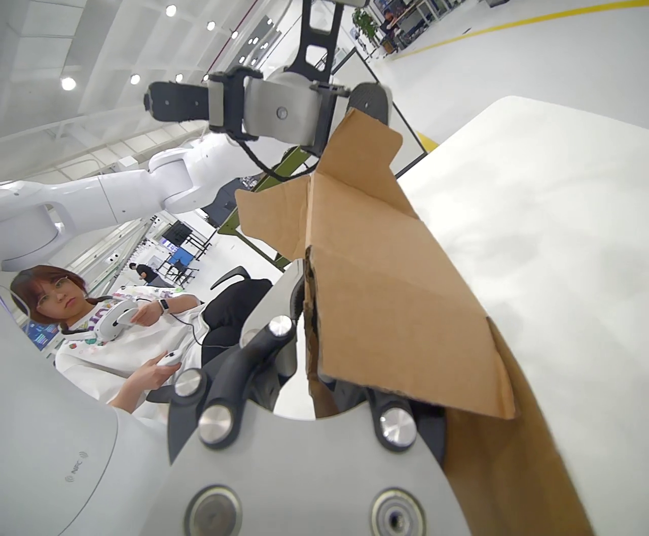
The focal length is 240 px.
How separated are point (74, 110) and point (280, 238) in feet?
21.08

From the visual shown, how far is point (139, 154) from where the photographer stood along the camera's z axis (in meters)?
5.17

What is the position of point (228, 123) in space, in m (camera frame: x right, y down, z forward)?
(-0.069, -0.096, 0.170)

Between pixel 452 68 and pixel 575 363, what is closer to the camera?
pixel 575 363

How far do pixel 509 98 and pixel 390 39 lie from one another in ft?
13.76

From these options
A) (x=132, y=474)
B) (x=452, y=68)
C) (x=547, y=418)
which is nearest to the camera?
(x=547, y=418)

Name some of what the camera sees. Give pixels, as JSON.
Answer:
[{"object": "carton", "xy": [375, 274]}]

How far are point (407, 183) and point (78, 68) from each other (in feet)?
19.70

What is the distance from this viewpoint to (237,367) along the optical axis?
6.8 cm

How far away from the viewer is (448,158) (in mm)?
428

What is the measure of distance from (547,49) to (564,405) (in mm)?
1831

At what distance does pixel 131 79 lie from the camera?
437.2 cm

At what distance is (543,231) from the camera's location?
0.24 meters

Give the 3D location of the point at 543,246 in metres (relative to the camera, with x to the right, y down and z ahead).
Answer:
(0.217, -0.010, 0.228)

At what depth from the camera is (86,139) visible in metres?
4.40

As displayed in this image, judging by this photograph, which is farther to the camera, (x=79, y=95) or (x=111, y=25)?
(x=79, y=95)

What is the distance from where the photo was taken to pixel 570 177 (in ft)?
0.80

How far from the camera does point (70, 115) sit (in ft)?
12.82
